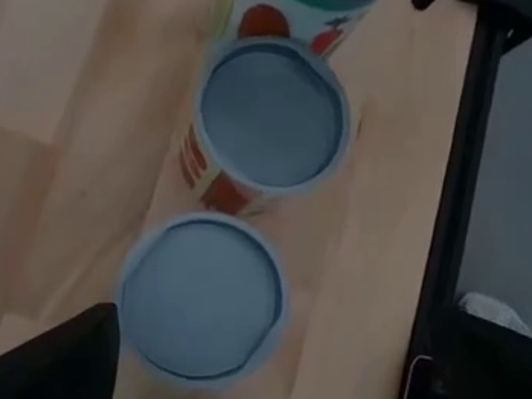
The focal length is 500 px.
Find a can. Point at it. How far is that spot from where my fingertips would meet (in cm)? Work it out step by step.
Where the fingertips would meet: pixel (284, 332), depth ~ 11.0 cm
Can: pixel (201, 297), depth ~ 18.8 cm
Ahead = object depth - fingertip depth = 18.8 - 11.0 = 7.8 cm
Right of the fingertips ~ -2.4 cm
Down from the fingertips ~ 0.1 cm
Straight-line distance = sqrt(ahead**2 + right**2 + down**2) = sqrt(7.8**2 + (-2.4)**2 + 0.1**2) = 8.2 cm
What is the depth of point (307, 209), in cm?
25.8
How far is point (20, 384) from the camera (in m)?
0.07
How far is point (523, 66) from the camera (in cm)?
138.3
